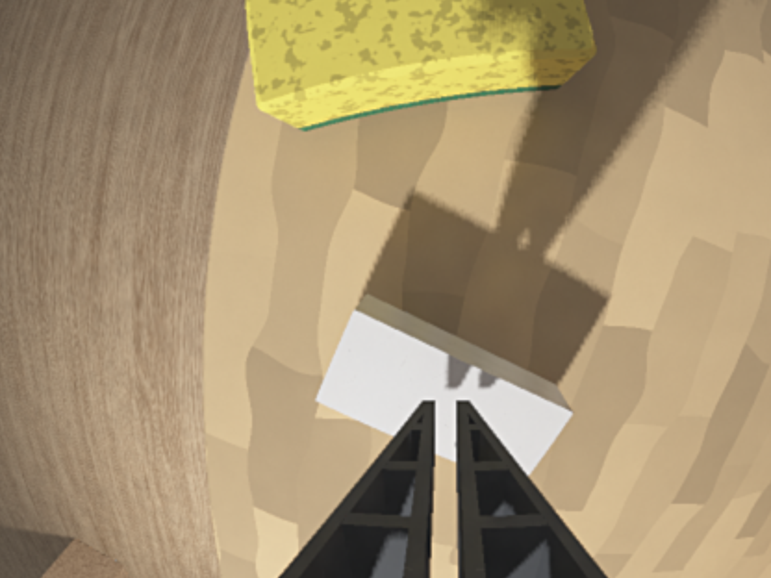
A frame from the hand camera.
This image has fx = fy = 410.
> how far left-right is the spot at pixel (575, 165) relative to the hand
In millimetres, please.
right: 44 millimetres
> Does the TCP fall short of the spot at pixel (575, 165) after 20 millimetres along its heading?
yes
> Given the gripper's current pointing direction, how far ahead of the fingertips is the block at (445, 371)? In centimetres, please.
1.0 centimetres
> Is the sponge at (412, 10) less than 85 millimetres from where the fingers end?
no
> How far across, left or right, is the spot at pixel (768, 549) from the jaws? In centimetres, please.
right: 23.4 centimetres
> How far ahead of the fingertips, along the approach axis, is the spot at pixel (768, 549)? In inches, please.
1.3 inches
